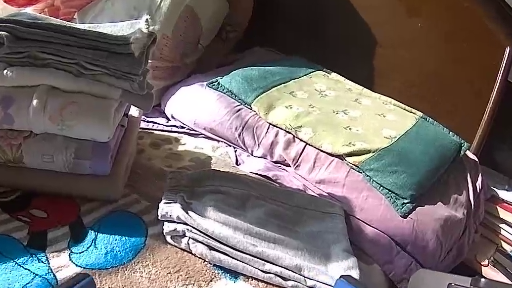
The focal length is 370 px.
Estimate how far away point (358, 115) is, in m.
0.614
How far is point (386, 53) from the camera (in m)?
0.727
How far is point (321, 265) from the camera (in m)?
0.404
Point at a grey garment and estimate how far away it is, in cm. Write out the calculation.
Pixel: (256, 227)
Edges: (163, 198), (356, 260)
Size in pixels = √((356 − 163)² + (260 − 198)²) = 203 px
Actual size ≈ 24.1 cm
Depth = focal length × actual size ÷ size in pixels = 370 × 24.1 ÷ 203 = 43.9 cm
